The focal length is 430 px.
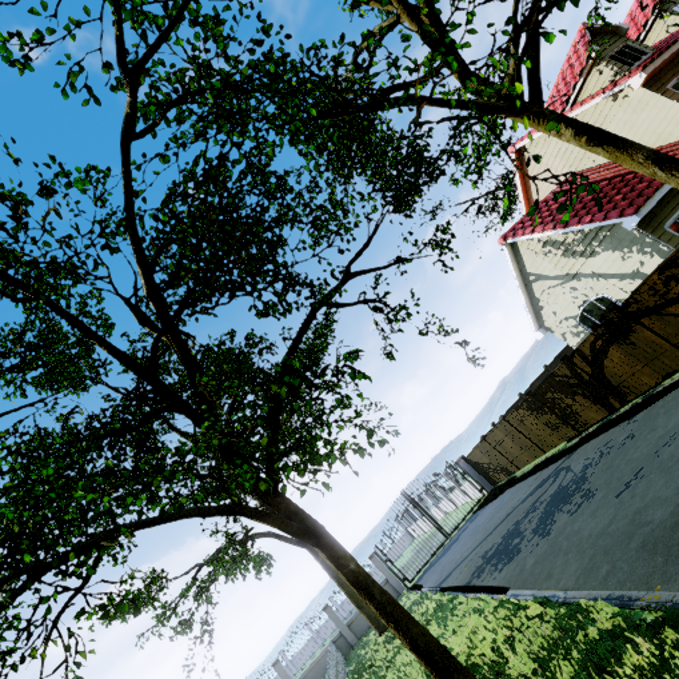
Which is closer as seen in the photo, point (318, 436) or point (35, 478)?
point (318, 436)

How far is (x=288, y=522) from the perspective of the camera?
19.9 feet

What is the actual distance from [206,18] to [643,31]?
2074cm

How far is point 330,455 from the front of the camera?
13.5 ft

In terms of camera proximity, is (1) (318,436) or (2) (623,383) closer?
(1) (318,436)

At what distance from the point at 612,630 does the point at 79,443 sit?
8.49 m

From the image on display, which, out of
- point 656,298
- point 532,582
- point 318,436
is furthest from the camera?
point 656,298

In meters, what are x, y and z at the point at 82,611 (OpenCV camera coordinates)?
(-2.38, 2.52, 3.74)

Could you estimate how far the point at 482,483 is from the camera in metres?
23.9

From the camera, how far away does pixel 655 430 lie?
9449mm

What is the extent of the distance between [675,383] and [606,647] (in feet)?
27.8

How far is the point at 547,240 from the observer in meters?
16.0

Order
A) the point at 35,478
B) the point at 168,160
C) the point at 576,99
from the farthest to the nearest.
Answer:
the point at 576,99
the point at 168,160
the point at 35,478

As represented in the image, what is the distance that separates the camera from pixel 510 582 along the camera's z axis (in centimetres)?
962

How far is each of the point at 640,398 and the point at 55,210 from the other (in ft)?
47.6

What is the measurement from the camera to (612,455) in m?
10.6

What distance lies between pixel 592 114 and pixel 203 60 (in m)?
16.3

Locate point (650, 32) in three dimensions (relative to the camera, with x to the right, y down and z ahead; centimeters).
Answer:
(1296, -1274, 1897)

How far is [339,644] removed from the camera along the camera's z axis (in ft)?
65.7

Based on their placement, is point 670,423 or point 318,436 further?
point 670,423

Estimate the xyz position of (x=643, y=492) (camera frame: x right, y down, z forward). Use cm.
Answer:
(532, 272, 747)

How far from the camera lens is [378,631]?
643 inches

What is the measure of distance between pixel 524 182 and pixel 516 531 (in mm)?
16033
